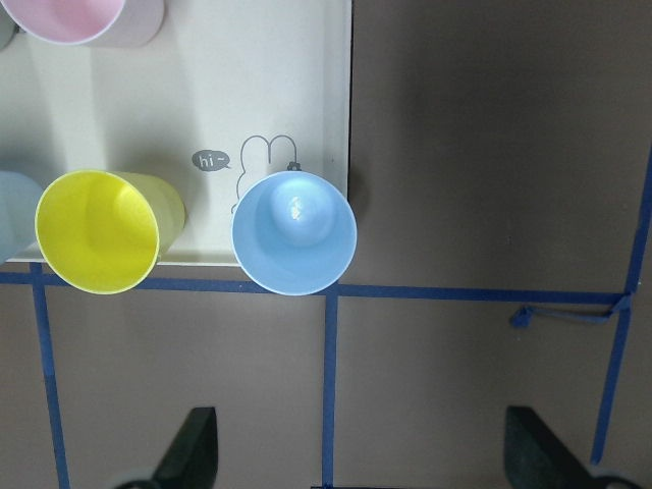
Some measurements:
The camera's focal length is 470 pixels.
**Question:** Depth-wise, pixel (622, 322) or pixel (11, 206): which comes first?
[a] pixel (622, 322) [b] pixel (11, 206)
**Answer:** [b]

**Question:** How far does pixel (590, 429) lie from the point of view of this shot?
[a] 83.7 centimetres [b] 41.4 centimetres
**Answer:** [b]

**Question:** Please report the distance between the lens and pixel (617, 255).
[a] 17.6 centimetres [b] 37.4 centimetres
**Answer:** [b]

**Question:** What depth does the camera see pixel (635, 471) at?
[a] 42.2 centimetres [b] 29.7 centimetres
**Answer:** [a]

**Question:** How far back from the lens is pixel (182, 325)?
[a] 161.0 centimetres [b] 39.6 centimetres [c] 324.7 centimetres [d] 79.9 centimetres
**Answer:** [b]

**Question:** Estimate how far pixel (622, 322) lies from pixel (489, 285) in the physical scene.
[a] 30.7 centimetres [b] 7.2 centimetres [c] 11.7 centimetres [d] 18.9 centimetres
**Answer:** [c]

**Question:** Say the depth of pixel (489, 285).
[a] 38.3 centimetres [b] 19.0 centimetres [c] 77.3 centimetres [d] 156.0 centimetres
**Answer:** [a]

